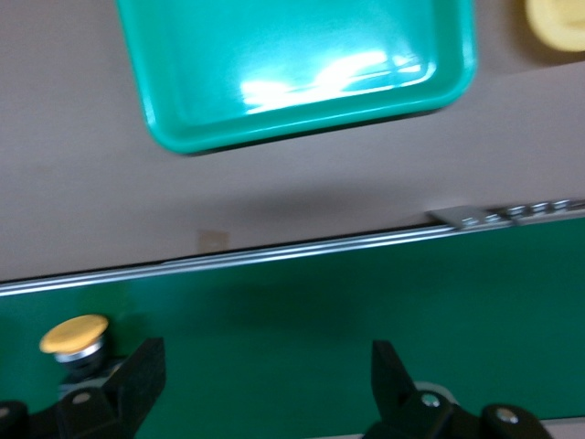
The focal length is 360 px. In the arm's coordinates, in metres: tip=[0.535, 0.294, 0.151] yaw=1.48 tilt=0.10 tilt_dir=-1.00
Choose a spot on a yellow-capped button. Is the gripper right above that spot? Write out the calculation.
Yellow-capped button: at (76, 334)
Spot straight below the gripper: (287, 284)
Offset right in the image ≈ -0.147 m
Offset up in the image ≈ -0.032 m
Image right, in the arm's axes = (cos(yaw), sin(yaw)) = (cos(1.48), sin(1.48)) = (0.091, 0.996)
Image up, in the arm's axes = (-sin(yaw), cos(yaw)) = (-0.996, 0.091)
Move = offset right * image right + offset up * image up = -0.147 * (0.091, 0.996) + (-0.032) * (-0.996, 0.091) = (0.018, -0.149) m
New position = tip + move = (0.535, 0.294) + (0.018, -0.149) = (0.553, 0.145) m
Distance to move = sqrt(0.018^2 + (-0.149)^2) = 0.150 m
Lined up (within 0.02 m)? 0.150 >= 0.02, so no
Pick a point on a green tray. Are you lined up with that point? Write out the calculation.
Green tray: at (232, 72)
Spot straight below the gripper: (287, 284)
Offset right in the image ≈ -0.048 m
Offset up in the image ≈ 0.156 m
Image right, in the arm's axes = (cos(yaw), sin(yaw)) = (cos(1.48), sin(1.48)) = (0.091, 0.996)
Image up, in the arm's axes = (-sin(yaw), cos(yaw)) = (-0.996, 0.091)
Move = offset right * image right + offset up * image up = -0.048 * (0.091, 0.996) + 0.156 * (-0.996, 0.091) = (-0.160, -0.034) m
New position = tip + move = (0.535, 0.294) + (-0.160, -0.034) = (0.375, 0.260) m
Distance to move = sqrt((-0.160)^2 + (-0.034)^2) = 0.164 m
Lined up (within 0.02 m)? 0.164 >= 0.02, so no
